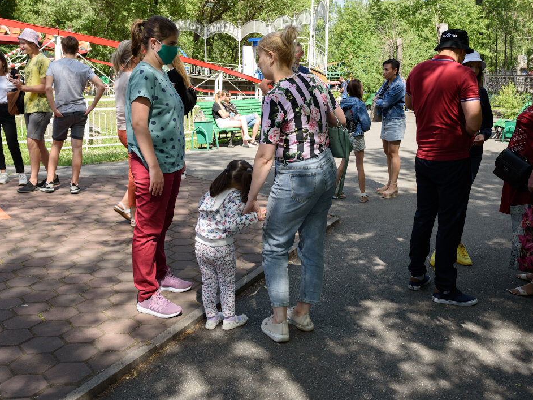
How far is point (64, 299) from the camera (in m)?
3.862
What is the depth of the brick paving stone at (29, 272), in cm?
435.5
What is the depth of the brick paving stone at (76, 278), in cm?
425.0
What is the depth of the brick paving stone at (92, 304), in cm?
379.1
